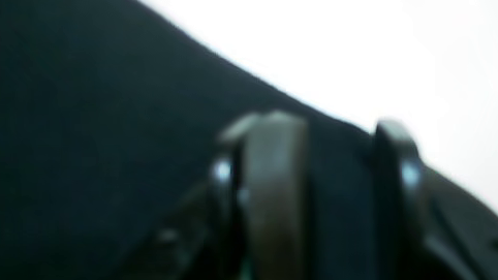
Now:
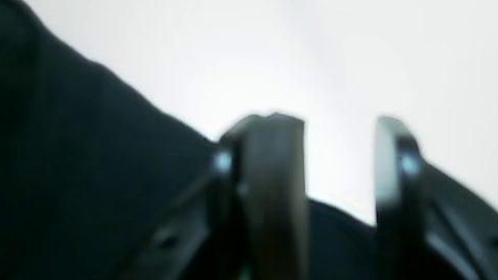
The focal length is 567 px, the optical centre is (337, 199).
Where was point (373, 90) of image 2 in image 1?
out of view
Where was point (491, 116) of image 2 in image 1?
out of view
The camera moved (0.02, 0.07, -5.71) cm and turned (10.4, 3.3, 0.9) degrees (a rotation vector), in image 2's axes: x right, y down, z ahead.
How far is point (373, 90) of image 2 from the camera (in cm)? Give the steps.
Match in image 1: out of view, so can't triangulate
Estimated depth: about 28.6 cm
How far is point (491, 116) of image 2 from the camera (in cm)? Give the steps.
Match in image 1: out of view, so can't triangulate
Estimated depth: about 28.5 cm
